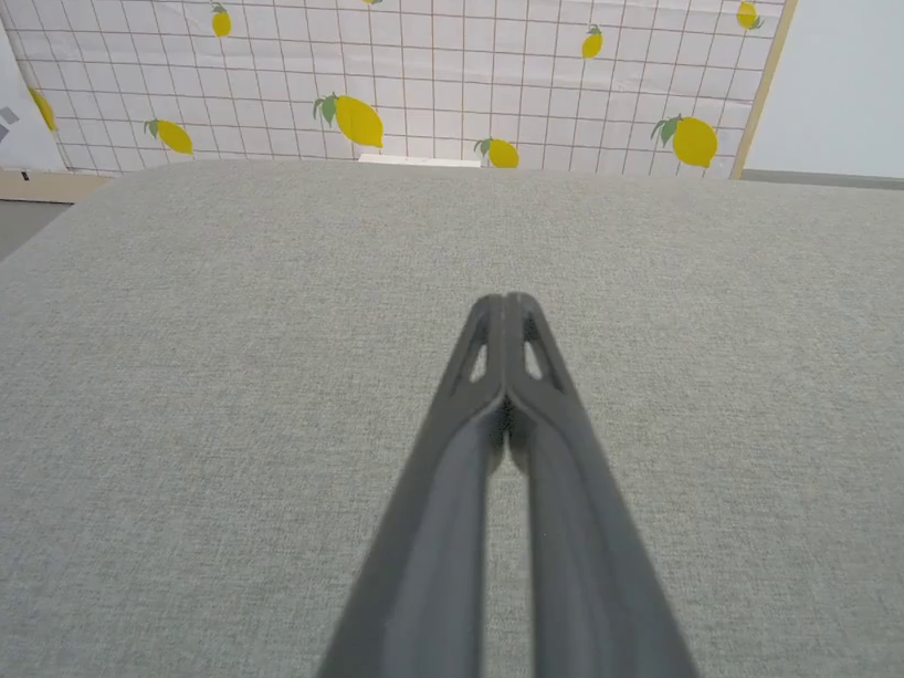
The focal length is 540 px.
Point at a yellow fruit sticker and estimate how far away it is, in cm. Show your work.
Location: (689, 133)
Endpoints: (655, 125), (714, 152)
Size in pixels = √((714 − 655)² + (152 − 125)²) = 65 px
Actual size ≈ 10.8 cm
Distance = focal length × actual size / size in pixels = 540 × 10.8 / 65 = 89.7 cm
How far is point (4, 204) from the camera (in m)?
0.975
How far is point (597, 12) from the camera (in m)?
0.756
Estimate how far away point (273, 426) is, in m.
0.223
